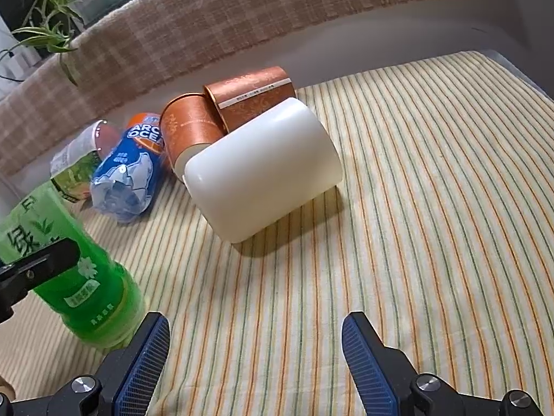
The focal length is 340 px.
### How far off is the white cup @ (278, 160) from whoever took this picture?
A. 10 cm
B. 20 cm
B

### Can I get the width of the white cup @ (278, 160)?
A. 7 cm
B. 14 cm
A

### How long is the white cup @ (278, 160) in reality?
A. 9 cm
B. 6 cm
A

